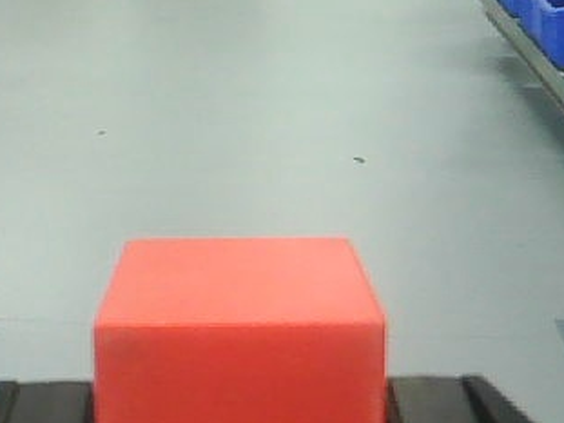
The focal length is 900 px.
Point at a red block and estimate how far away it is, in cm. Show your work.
Position in the image: (240, 385)
Edges: (97, 409), (383, 406)
Apparent size = √((383 − 97)² + (409 − 406)²) = 286 px
Actual size ≈ 3.5 cm
Distance from the camera = focal length × actual size / apparent size = 900 × 3.5 / 286 = 11.0 cm
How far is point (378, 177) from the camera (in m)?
2.249
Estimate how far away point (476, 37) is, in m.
3.134
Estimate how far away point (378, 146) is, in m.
2.400
